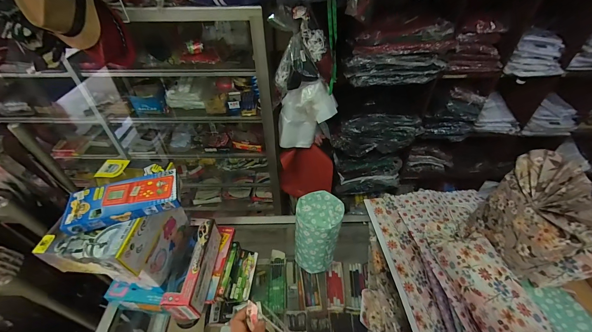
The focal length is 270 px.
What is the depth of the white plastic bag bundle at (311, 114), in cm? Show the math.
Edge pixels: (326, 85), (279, 145)
True size ≈ 33.4 cm
Size in pixels = √((326 − 279)² + (145 − 85)²) = 76 px
Distance = focal length × true size ÷ size in pixels = 270 × 33.4 ÷ 76 = 118.7 cm
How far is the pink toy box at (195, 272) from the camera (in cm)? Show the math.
Edge pixels: (213, 219), (176, 319)
True size ≈ 24.1 cm
Size in pixels = √((213 − 176)² + (319 − 219)²) = 107 px
Distance = focal length × true size ÷ size in pixels = 270 × 24.1 ÷ 107 = 60.8 cm
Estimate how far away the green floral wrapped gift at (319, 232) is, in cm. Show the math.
Edge pixels: (320, 190), (318, 273)
True size ≈ 20.7 cm
Size in pixels = √((320 − 318)² + (273 − 190)²) = 83 px
Distance = focal length × true size ÷ size in pixels = 270 × 20.7 ÷ 83 = 67.3 cm
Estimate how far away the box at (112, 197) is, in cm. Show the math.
Edge pixels: (61, 217), (179, 189)
True size ≈ 21.3 cm
Size in pixels = √((179 − 61)² + (217 − 189)²) = 121 px
Distance = focal length × true size ÷ size in pixels = 270 × 21.3 ÷ 121 = 47.5 cm
